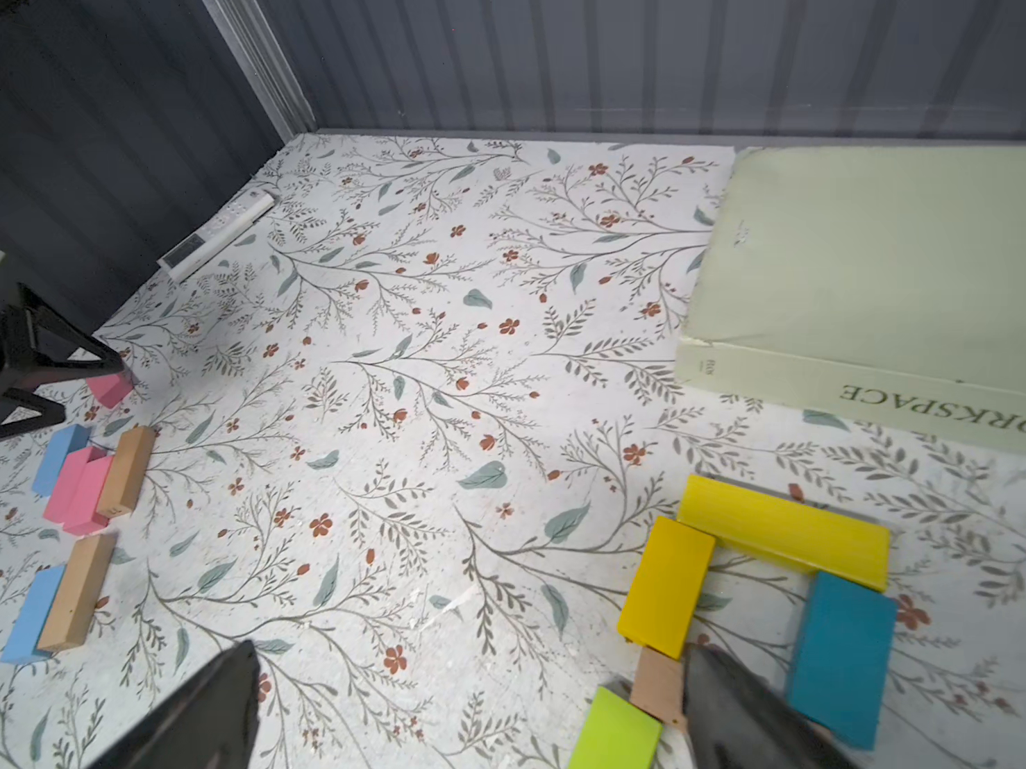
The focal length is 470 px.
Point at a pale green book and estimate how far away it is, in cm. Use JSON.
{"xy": [912, 287], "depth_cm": 25.3}
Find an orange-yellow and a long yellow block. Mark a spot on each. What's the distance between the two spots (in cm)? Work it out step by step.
Orange-yellow: pixel (668, 584), depth ~ 23.5 cm
Long yellow block: pixel (781, 531), depth ~ 23.4 cm
Difference in the image plane ~ 6.2 cm
Depth difference = 23.5 - 23.4 = 0.1 cm
Distance = sqrt(difference in the image plane**2 + depth difference**2) = sqrt(6.2**2 + 0.1**2) = 6.2 cm
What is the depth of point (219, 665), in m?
0.08
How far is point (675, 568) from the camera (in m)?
0.24
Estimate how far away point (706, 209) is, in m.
0.39
